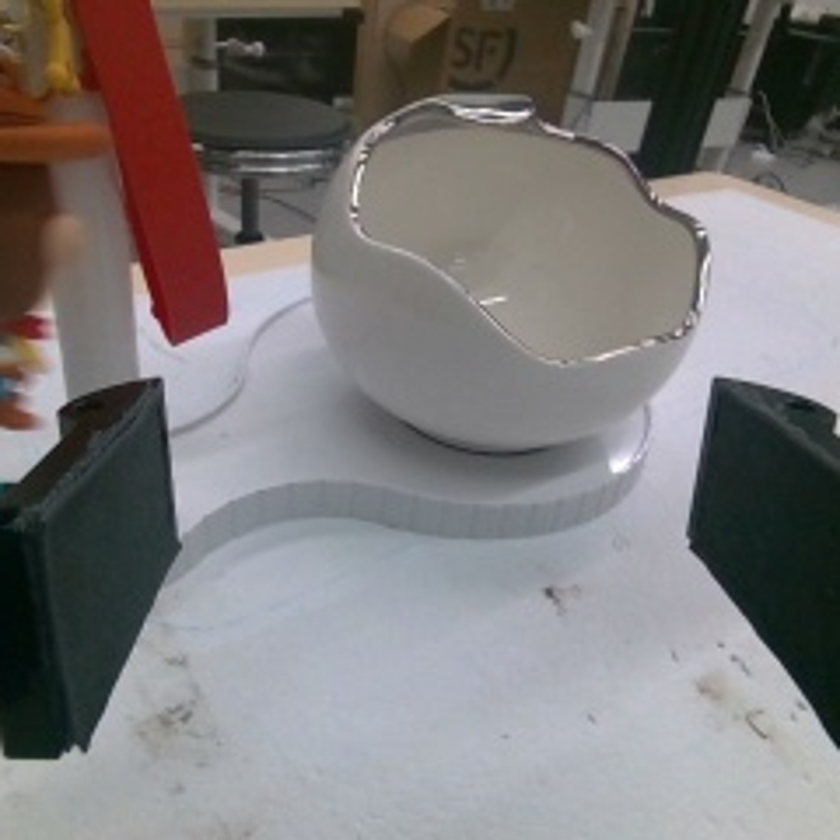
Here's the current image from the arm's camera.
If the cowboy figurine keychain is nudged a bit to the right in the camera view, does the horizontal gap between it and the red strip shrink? yes
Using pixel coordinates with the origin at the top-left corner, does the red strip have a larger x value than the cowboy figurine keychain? yes
